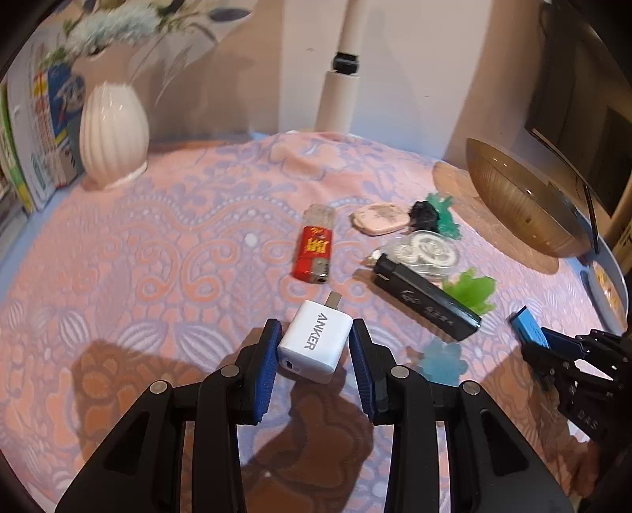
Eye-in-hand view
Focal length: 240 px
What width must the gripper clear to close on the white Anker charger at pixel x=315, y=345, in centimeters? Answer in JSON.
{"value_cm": 2.6}
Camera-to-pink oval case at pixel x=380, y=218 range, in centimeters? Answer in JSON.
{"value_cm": 19.9}
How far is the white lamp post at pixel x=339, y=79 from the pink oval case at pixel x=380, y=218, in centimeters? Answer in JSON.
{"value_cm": 19.6}
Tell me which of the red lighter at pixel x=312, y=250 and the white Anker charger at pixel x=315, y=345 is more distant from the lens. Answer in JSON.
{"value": "red lighter"}
